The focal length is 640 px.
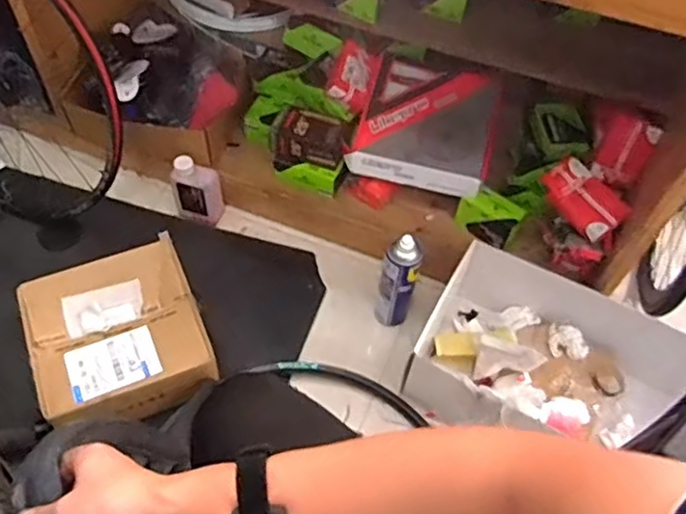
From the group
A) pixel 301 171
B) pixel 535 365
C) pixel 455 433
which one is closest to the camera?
pixel 455 433

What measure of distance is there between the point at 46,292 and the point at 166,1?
69.3 cm

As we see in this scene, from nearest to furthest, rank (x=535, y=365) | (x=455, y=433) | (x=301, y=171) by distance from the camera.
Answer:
1. (x=455, y=433)
2. (x=535, y=365)
3. (x=301, y=171)

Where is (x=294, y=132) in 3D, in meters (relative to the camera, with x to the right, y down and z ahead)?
(-0.093, -0.237, 1.241)

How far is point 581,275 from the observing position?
1.186m

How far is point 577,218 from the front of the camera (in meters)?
1.109

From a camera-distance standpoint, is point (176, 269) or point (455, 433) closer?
point (455, 433)

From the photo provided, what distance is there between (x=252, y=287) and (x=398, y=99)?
0.474 m

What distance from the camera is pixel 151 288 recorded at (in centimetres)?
113.4

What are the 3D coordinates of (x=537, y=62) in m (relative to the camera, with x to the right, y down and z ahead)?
(0.343, -0.343, 1.160)

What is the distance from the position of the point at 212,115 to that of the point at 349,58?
0.935 feet

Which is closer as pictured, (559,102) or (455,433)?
(455,433)

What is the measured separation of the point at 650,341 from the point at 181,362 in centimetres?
83.4

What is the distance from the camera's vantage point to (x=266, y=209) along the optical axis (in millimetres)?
1355

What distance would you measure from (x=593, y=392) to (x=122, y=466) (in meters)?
0.940

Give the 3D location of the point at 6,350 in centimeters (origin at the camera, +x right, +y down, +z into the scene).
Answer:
(-65.7, 18.3, 123.3)

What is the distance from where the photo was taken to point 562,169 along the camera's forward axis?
3.719 ft

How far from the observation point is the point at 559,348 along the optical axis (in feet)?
3.947

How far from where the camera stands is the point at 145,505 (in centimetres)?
40.7

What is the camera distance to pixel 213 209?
1.366 meters

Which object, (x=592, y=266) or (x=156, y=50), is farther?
(x=156, y=50)

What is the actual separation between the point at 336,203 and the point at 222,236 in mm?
264

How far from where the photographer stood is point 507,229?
1212 millimetres
